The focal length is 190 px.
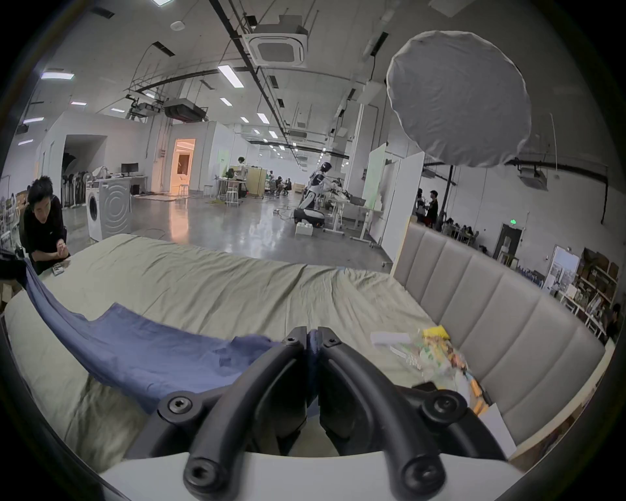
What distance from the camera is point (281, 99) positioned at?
5.79 m

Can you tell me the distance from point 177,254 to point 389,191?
11.709 ft

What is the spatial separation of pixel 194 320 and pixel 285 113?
8.32 meters

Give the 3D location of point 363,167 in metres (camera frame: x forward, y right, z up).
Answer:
(5.332, 1.588, 2.625)

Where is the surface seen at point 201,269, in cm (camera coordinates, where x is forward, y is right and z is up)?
(74.7, -51.5, -8.5)

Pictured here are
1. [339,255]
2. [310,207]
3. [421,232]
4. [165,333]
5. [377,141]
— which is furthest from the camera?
[377,141]

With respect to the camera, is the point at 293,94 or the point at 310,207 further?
the point at 293,94

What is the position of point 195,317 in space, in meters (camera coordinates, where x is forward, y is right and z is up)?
(0.480, -0.367, -0.207)

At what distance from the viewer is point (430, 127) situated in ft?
2.46

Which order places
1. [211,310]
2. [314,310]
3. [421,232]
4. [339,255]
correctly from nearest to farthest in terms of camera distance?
1. [211,310]
2. [314,310]
3. [421,232]
4. [339,255]

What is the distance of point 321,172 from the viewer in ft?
12.69

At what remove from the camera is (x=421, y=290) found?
2.566ft

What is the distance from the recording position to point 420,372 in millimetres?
410

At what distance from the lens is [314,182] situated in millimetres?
3900

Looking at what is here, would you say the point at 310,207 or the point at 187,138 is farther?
the point at 187,138

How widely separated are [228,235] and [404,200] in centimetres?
288.6

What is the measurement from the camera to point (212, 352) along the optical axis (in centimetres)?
38.1

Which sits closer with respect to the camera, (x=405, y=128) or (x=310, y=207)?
(x=405, y=128)

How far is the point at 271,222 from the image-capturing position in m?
3.99

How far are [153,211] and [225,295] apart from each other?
15.574 feet

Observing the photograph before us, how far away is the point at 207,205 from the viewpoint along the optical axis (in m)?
4.69

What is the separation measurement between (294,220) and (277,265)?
3.39m

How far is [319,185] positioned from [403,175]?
1.83m
